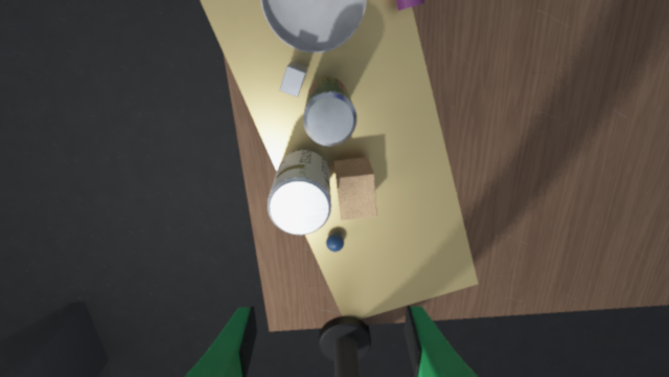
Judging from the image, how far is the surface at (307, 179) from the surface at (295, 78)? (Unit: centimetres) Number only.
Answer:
11.3
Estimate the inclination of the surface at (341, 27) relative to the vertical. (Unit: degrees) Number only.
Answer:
90
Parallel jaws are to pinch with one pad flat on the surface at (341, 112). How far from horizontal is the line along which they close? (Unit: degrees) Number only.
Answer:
90
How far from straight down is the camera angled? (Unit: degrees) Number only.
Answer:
24
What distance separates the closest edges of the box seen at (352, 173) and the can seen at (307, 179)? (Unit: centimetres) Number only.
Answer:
0.8
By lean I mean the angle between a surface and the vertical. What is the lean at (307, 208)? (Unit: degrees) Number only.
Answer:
90
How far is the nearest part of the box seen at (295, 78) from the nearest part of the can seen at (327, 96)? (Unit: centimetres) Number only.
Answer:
1.0
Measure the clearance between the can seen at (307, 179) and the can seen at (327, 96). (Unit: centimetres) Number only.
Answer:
4.9
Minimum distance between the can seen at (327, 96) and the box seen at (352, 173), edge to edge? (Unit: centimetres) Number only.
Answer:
6.1
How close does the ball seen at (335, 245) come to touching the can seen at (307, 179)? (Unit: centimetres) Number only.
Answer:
6.3
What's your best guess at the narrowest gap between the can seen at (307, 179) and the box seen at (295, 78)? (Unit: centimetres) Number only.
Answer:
8.0
